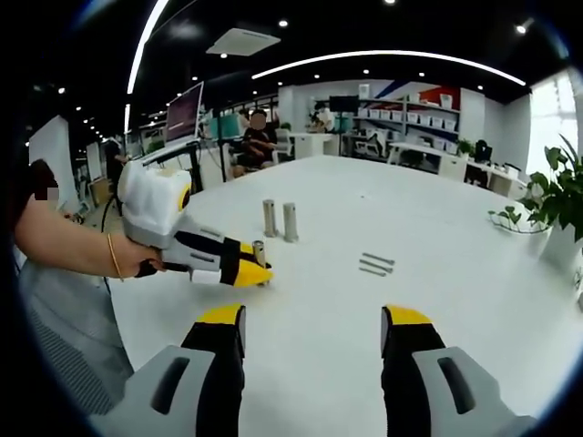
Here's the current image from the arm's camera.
From the camera's point of view, which is nearer: the surface at (320, 306) or the spot at pixel (375, 264)?
the surface at (320, 306)

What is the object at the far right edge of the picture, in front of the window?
It is a leafy green potted plant.

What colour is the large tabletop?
White

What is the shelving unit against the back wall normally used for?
Storing and organising things

Checking: how far is the surface at (269, 80) from my camera right now?
480.3 centimetres

